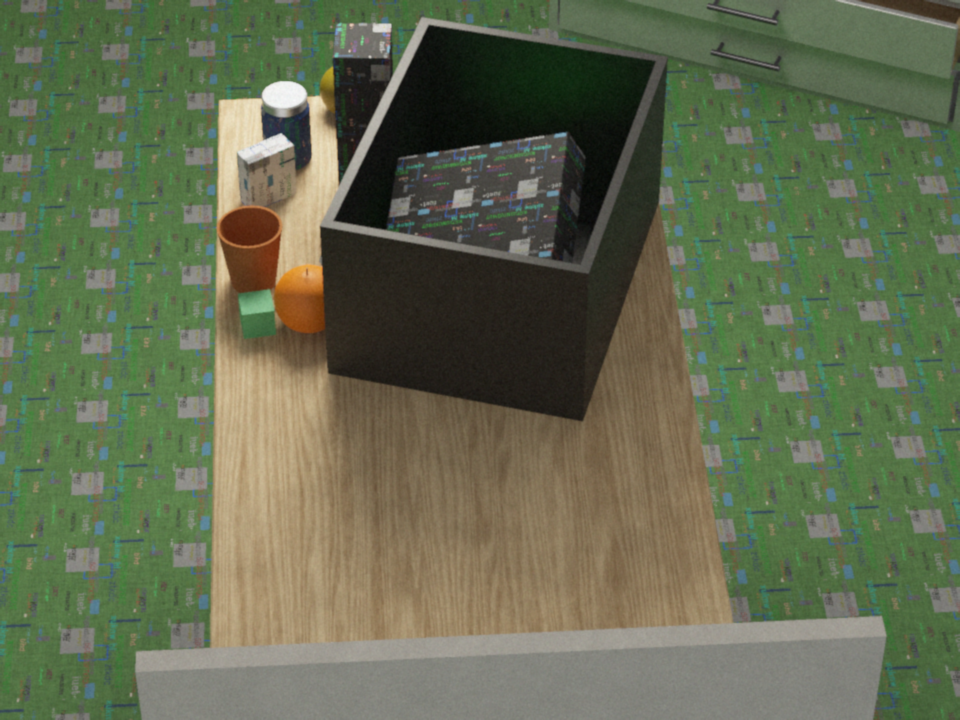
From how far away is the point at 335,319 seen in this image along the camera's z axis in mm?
2939

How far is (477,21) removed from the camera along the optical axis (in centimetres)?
478.5

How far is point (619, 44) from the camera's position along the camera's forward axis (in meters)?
4.724

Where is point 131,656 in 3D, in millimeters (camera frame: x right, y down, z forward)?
(-488, 415, 3678)

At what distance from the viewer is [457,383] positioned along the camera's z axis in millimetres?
2955

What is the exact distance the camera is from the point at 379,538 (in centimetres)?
281.4

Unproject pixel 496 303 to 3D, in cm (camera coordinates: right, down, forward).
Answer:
(1.8, -6.1, 285.7)

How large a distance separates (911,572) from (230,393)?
1.249 metres

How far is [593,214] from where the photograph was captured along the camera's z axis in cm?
320.3

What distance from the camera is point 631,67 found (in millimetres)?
3085

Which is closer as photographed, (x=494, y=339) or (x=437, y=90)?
(x=494, y=339)

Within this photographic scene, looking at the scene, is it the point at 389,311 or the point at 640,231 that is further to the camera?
the point at 640,231

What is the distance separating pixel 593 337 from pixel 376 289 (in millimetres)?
246

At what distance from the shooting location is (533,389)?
115.35 inches

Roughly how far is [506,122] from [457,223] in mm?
280

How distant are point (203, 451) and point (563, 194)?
121.5cm

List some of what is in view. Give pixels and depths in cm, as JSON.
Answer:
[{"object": "box", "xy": [266, 172], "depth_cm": 318.5}, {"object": "cup", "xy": [251, 247], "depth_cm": 303.5}]

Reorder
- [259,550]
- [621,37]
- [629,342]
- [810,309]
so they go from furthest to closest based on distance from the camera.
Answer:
1. [621,37]
2. [810,309]
3. [629,342]
4. [259,550]
